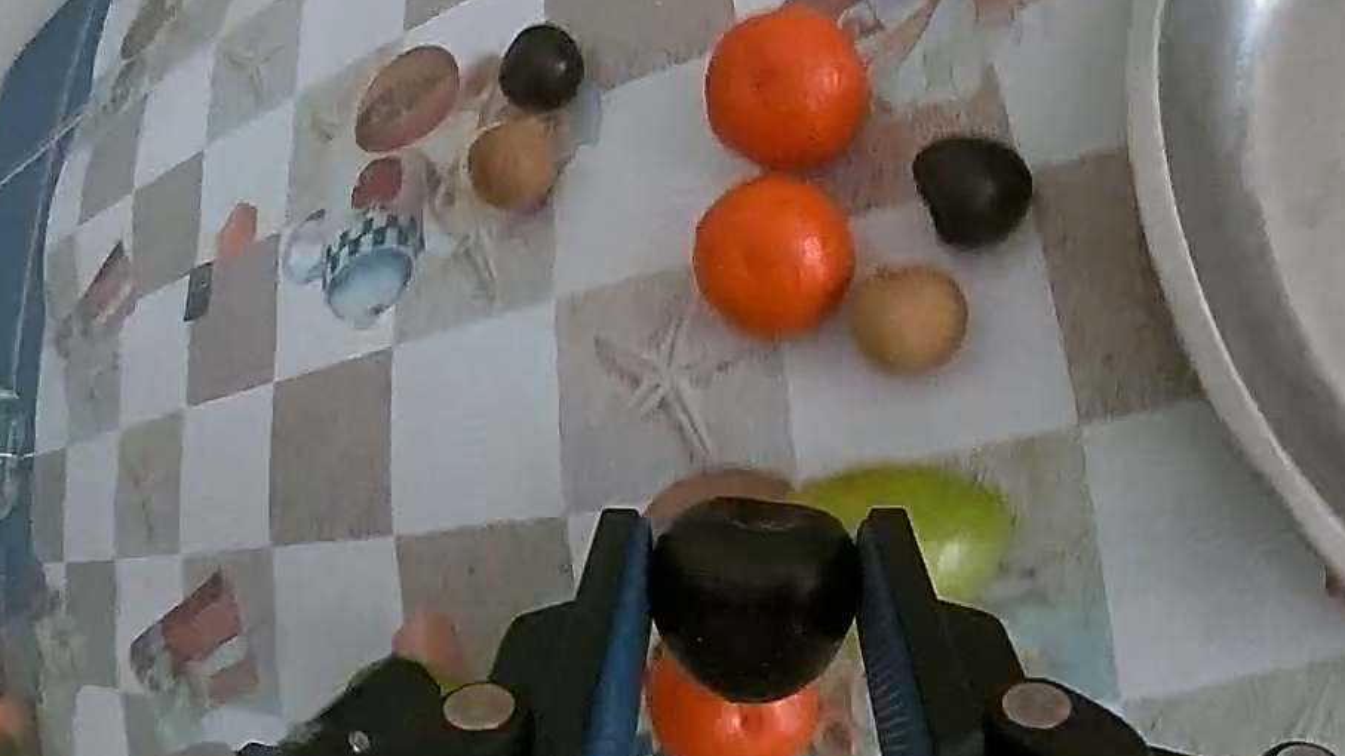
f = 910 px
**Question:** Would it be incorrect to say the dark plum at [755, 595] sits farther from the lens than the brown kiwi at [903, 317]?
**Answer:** yes

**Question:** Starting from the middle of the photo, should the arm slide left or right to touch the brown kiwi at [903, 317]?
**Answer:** right

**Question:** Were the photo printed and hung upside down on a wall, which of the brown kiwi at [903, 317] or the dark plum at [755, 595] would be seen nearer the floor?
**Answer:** the brown kiwi

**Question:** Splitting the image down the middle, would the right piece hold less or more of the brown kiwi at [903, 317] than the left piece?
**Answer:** more

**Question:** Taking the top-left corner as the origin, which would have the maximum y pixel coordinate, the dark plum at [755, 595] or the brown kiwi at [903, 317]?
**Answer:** the dark plum

